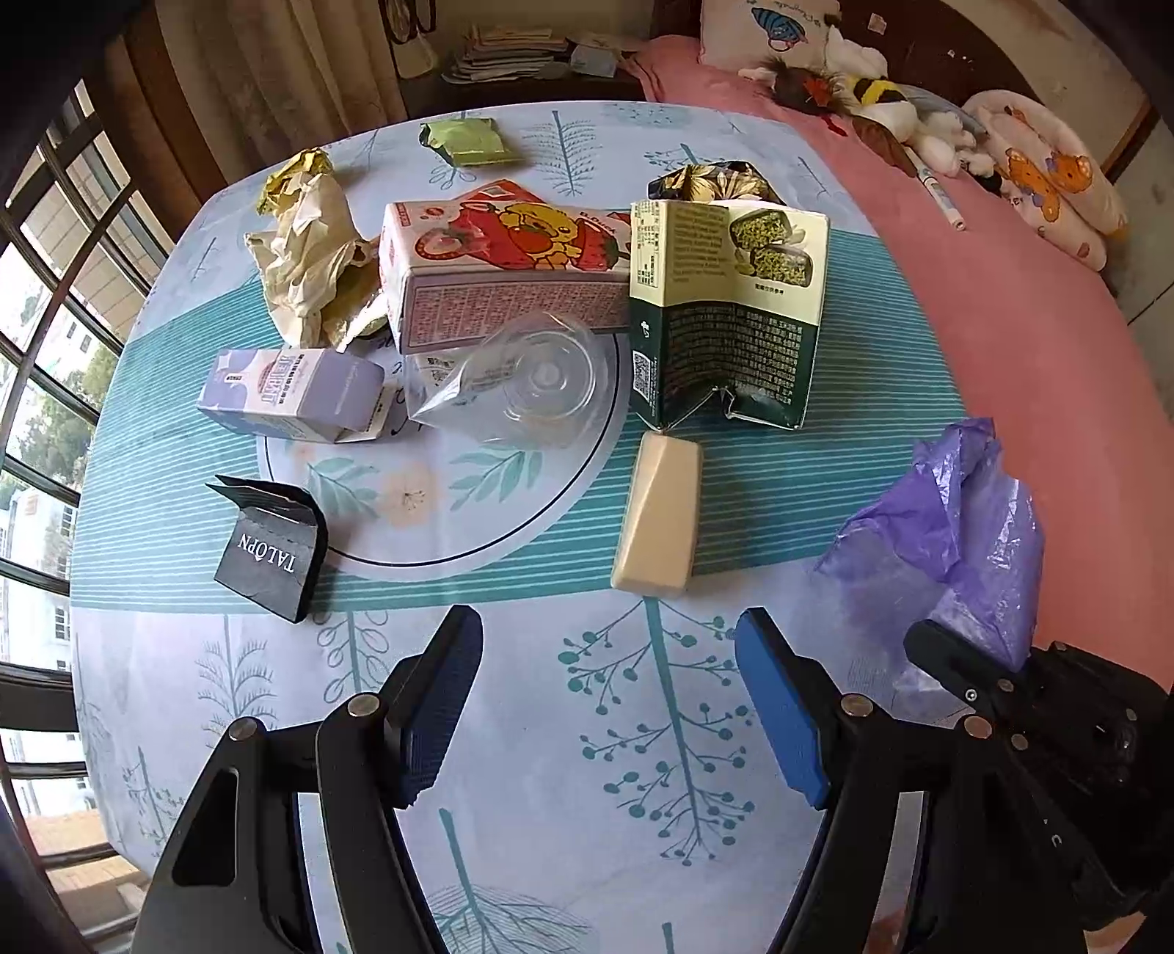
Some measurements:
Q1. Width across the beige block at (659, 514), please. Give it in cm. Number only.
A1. 2.5

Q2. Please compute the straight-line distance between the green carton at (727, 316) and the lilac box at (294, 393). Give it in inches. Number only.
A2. 7.3

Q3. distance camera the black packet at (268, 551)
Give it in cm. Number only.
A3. 16.3

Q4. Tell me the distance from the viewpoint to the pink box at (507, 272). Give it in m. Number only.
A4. 0.134

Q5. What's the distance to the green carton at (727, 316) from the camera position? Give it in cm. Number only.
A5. 16.8

